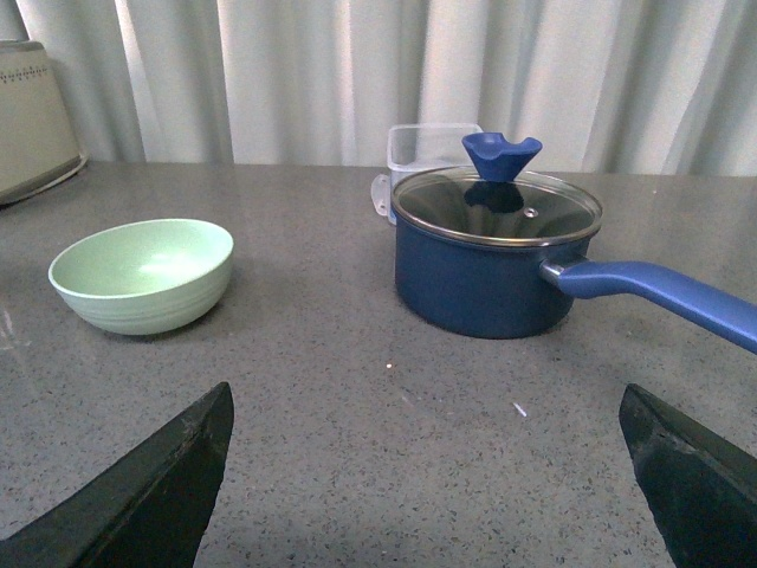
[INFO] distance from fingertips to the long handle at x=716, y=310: 218mm.
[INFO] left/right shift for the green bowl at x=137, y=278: 227mm left.
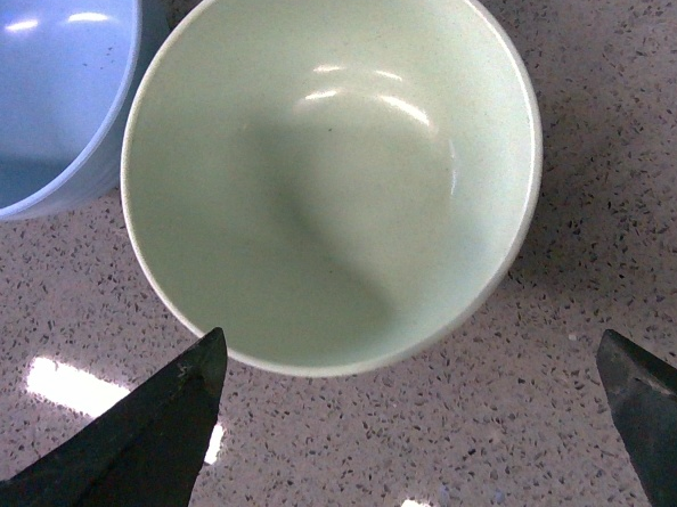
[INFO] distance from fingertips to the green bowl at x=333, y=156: 115mm.
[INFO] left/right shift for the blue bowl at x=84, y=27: 150mm left.
